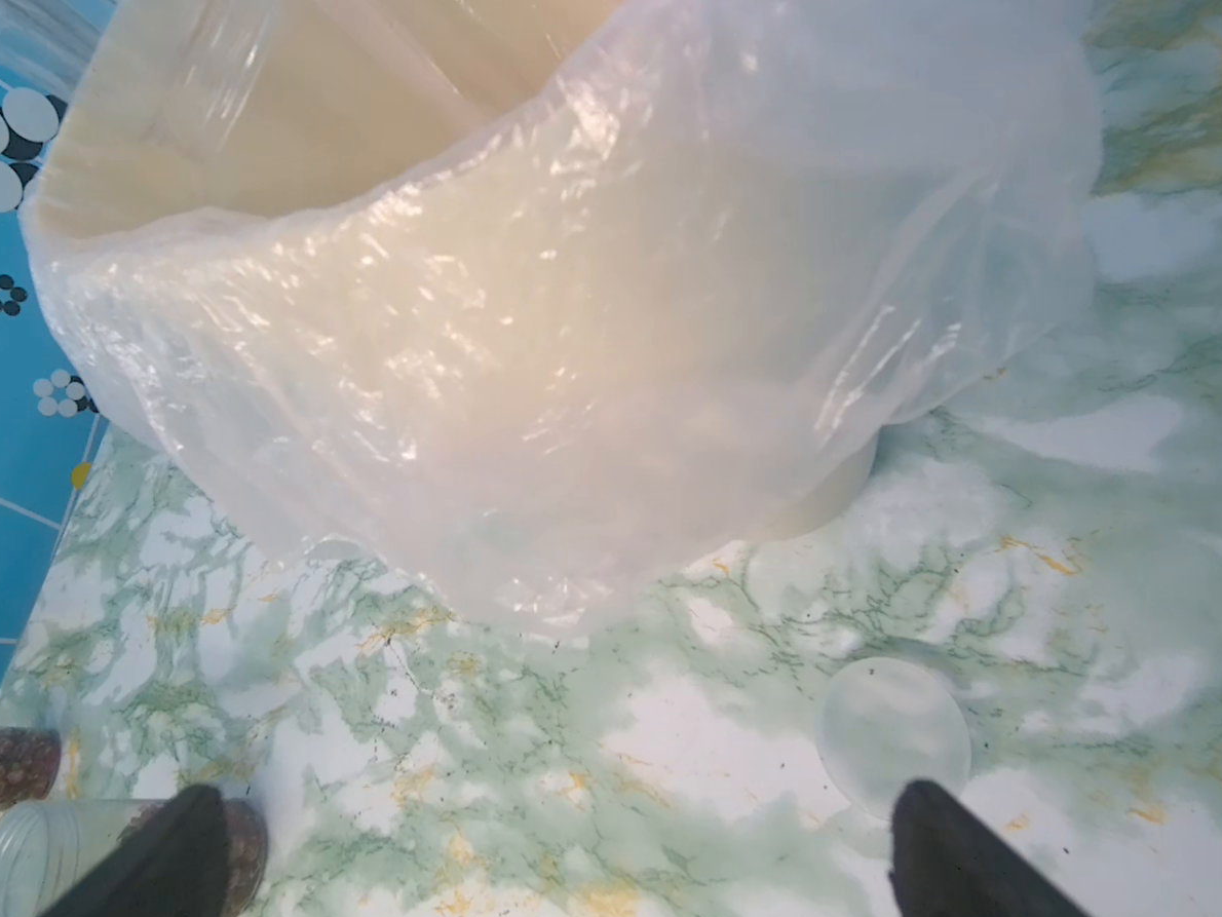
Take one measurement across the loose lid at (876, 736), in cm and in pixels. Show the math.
True size: about 5.6 cm
Edges: (820, 759), (957, 704)
Size in pixels = sqrt((957 - 820)^2 + (759 - 704)^2) = 148 px
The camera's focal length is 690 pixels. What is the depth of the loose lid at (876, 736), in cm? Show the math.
Distance from the camera = focal length * true size / size in pixels = 690 * 5.6 / 148 = 26.1 cm
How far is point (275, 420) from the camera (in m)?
0.140
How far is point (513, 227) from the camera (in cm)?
10.2
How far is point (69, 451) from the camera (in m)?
0.714
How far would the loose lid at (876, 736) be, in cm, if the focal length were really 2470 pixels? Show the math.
Distance from the camera = focal length * true size / size in pixels = 2470 * 5.6 / 148 = 93.5 cm
